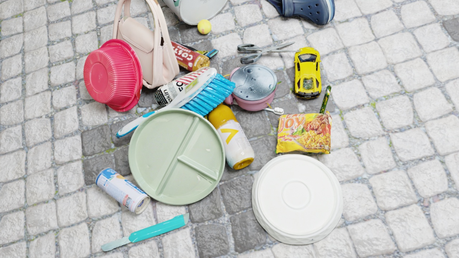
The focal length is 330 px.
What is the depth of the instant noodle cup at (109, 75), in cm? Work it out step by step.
Edge pixels: (117, 39), (117, 111)
Physical size across the line of sight ≈ 18.9 cm
Size in the image = 111 − 39 = 72 px
Depth = focal length × physical size / size in the image = 330 × 18.9 / 72 = 86.6 cm
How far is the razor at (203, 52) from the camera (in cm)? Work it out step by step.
Edge pixels: (175, 42), (218, 51)
Physical size across the line of sight ≈ 12.3 cm
Size in the image = √((218 − 175)² + (51 − 42)²) = 44 px
Depth = focal length × physical size / size in the image = 330 × 12.3 / 44 = 92.3 cm
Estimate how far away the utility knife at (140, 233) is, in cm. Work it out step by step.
Edge pixels: (102, 250), (189, 217)
Physical size across the line of sight ≈ 21.7 cm
Size in the image = √((189 − 102)² + (250 − 217)²) = 93 px
Depth = focal length × physical size / size in the image = 330 × 21.7 / 93 = 77.0 cm
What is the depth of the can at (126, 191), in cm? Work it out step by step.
Edge pixels: (99, 173), (146, 208)
Physical size across the line of sight ≈ 14.2 cm
Size in the image = √((146 − 99)² + (208 − 173)²) = 59 px
Depth = focal length × physical size / size in the image = 330 × 14.2 / 59 = 79.4 cm
